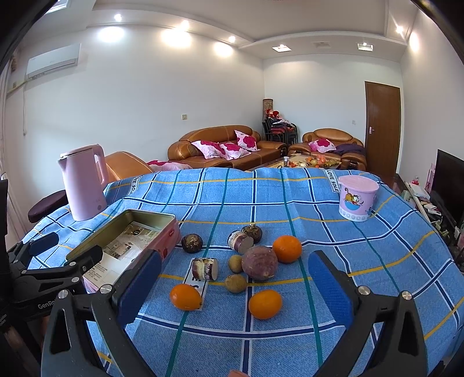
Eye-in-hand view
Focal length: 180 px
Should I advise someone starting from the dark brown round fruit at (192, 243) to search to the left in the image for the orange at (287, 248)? No.
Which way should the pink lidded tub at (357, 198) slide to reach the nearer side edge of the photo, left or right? Right.
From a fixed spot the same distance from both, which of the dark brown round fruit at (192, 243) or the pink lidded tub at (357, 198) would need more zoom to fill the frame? The dark brown round fruit.
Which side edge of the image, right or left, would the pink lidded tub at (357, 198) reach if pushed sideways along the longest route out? Left.
